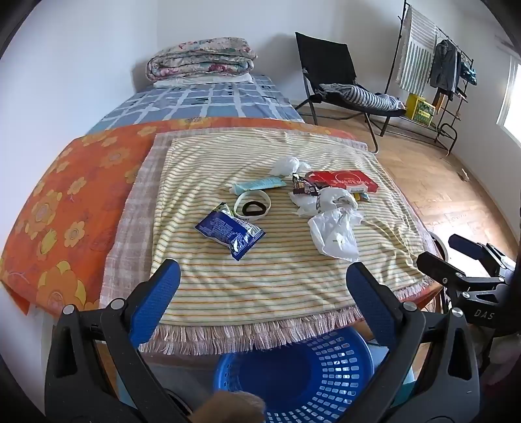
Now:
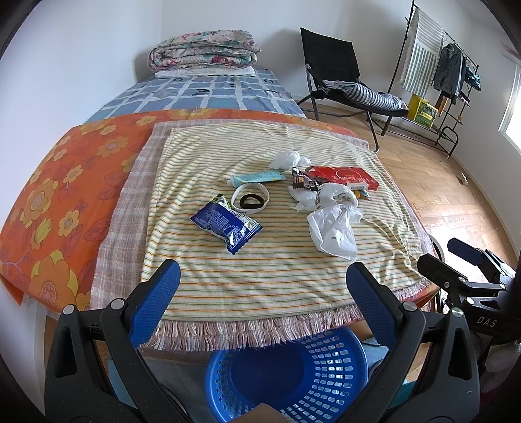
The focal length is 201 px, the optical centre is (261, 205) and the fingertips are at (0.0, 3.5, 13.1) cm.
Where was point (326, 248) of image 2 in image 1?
[328, 251]
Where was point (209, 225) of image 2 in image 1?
[214, 233]
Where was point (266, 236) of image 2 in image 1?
[269, 241]
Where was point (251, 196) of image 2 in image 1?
[253, 203]
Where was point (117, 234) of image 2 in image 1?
[123, 244]
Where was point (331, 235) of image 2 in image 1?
[333, 238]
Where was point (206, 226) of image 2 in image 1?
[211, 234]
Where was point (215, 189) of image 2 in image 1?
[217, 197]
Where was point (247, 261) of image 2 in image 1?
[251, 266]
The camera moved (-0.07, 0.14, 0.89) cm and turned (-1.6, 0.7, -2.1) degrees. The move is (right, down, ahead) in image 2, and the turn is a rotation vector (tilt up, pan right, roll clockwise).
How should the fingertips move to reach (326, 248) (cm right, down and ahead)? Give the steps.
Match in image 1: (328, 251)
Lens distortion: small
With the camera's turn undone = (328, 251) rotated by (1.6, -0.7, 2.1) degrees = (323, 247)
Disparity in x = 323 − 326 = -3 px, too small to triangulate
Estimated depth ≈ 27.9 cm
Right of the camera ≈ 9.5 cm
Down from the camera ≈ 6.3 cm
Offset = (right, down, depth) − fingertips = (9.5, 6.3, 27.9) − (0.0, 3.5, 13.1) = (9.5, 2.8, 14.8) cm
If I closed now, would that point be between the fingertips? no
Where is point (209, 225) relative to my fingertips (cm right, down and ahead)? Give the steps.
Match in image 1: (214, 233)
Lens distortion: small
With the camera's turn undone = (214, 233) rotated by (1.6, -0.7, 2.1) degrees = (211, 226)
Disparity in x = 211 − 209 = 2 px, too small to triangulate
Estimated depth ≈ 27.4 cm
Right of the camera ≈ -7.2 cm
Down from the camera ≈ 2.9 cm
Offset = (right, down, depth) − fingertips = (-7.2, 2.9, 27.4) − (0.0, 3.5, 13.1) = (-7.2, -0.6, 14.3) cm
If I closed now, would that point be between the fingertips? no
